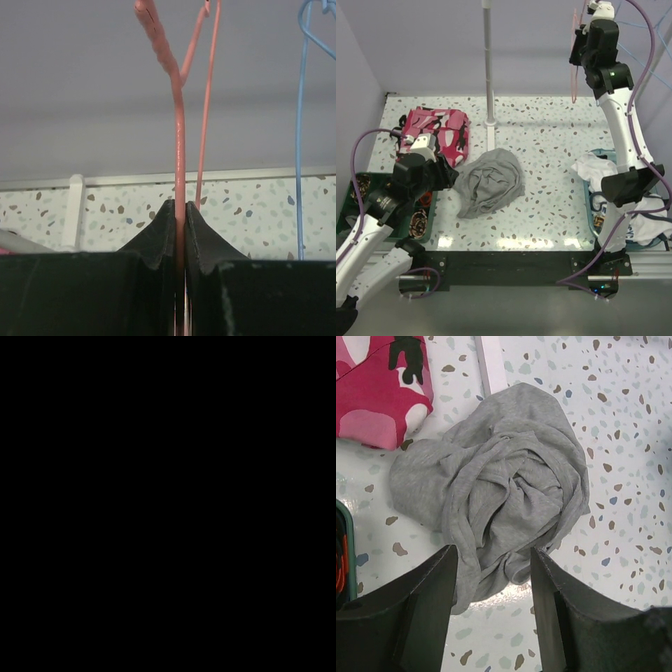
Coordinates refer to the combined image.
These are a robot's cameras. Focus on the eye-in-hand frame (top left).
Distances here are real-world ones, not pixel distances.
Q1. What is the Euclidean distance between point (0, 258) and point (0, 27)?
A1. approx. 38.1 centimetres

Q2. What is the Euclidean distance between point (12, 16) and point (196, 156)?
A2. approx. 36.9 centimetres

Q3. What is the Euclidean distance between point (280, 189) and point (194, 226)?
A3. approx. 51.2 centimetres

Q4. Answer this for the image: point (0, 258) closer to the camera than point (22, 161)? (yes/no)
A4. yes

Q5. is point (0, 27) closer than 20 centimetres to the camera
(yes/no)
A5. no

Q6. What's the depth of point (196, 156) in this frame?
A6. approx. 56.4 centimetres

Q7. is point (194, 226) nearer to camera compared to point (12, 16)
(yes/no)
A7. yes

Q8. What distance separates point (280, 189) from the camera?
A8. approx. 55.8 centimetres

